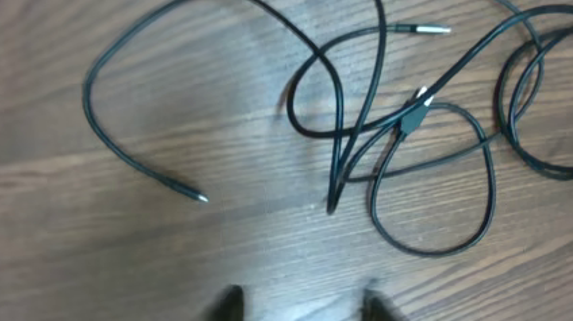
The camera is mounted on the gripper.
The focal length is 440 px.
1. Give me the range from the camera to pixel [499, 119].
361 mm
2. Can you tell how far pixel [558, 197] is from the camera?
379 mm
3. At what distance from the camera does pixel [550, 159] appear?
375 mm
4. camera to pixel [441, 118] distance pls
361 mm
